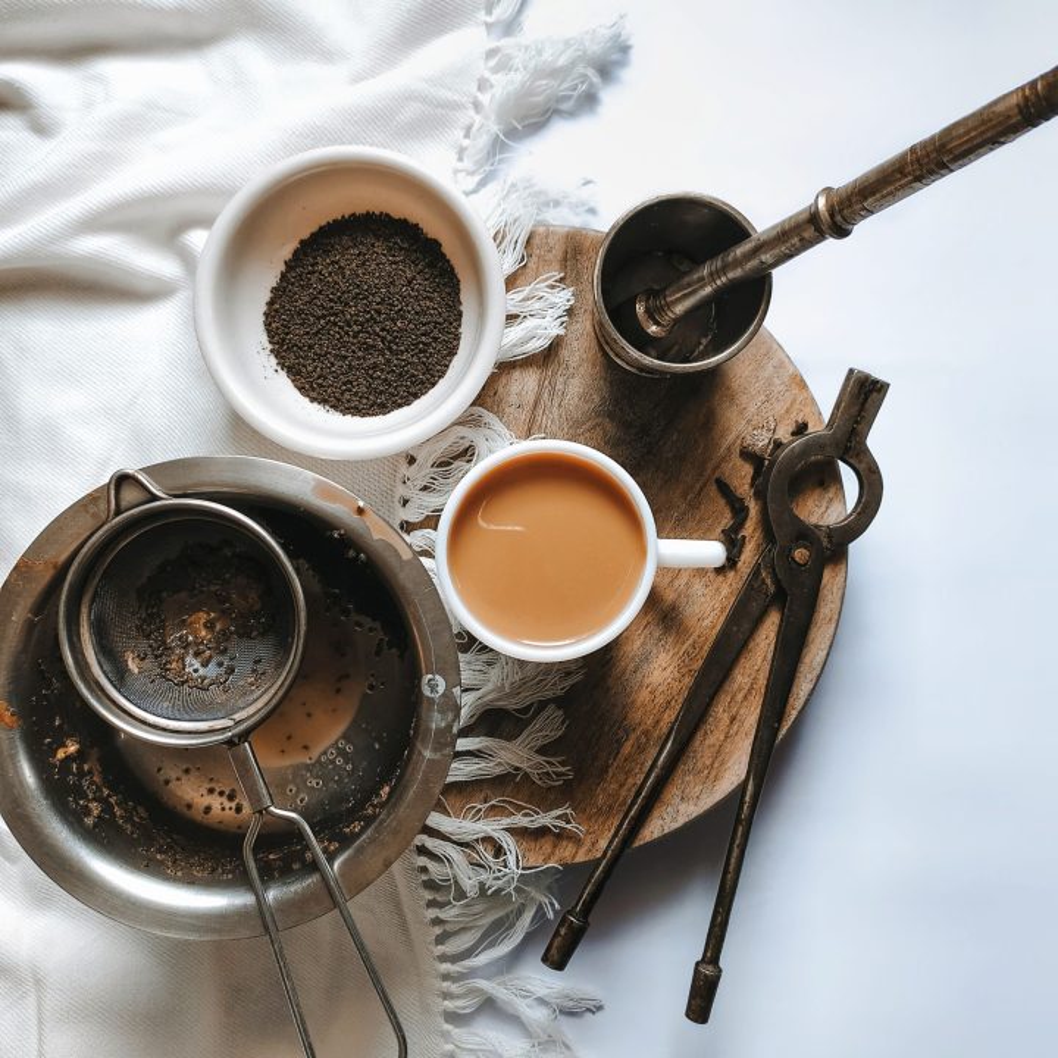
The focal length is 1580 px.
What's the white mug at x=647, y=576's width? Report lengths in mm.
77 mm.
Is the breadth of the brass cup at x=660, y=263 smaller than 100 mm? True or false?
True.
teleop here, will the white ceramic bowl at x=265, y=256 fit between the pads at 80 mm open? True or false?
False.
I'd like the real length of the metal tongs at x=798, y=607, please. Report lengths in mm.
248 mm.
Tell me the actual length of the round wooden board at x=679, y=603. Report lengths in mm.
230 mm.
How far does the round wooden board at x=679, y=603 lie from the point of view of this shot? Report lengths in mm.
599 mm.
